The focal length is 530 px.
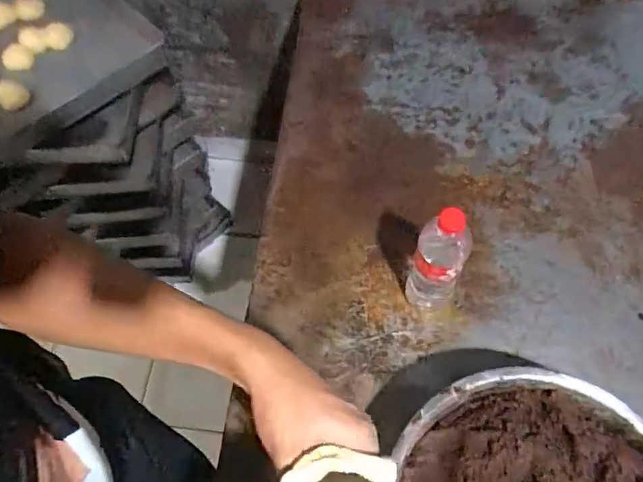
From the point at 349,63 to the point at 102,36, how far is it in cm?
60.9

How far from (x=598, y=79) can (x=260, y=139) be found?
1270 millimetres

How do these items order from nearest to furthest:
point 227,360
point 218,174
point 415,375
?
point 227,360 < point 415,375 < point 218,174

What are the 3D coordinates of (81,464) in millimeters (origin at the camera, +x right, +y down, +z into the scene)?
(-176, 164, 385)

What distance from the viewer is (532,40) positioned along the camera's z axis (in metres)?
1.092

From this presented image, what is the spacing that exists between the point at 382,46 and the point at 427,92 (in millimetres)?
189

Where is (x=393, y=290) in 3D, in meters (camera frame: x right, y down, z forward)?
(0.112, 0.077, 0.813)

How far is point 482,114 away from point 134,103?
77.2 cm

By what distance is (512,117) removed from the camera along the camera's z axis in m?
1.005

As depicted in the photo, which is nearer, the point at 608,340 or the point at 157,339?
the point at 157,339

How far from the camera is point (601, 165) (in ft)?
3.058

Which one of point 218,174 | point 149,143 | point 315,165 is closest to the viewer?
point 315,165

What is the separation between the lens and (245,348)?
0.405 metres

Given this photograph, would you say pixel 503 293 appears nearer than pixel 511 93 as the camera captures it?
Yes

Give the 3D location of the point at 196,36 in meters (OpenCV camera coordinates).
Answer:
(-0.359, -0.591, 1.514)

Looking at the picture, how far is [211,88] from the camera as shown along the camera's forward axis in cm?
168.5

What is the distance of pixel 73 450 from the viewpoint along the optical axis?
0.385 meters

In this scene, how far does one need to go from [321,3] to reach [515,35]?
1.672 feet

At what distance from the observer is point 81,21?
1.284 metres

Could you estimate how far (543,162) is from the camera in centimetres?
94.0

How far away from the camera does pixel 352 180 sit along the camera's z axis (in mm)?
961

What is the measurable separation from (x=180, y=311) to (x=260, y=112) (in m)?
1.537

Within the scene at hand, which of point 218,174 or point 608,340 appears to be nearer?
point 608,340
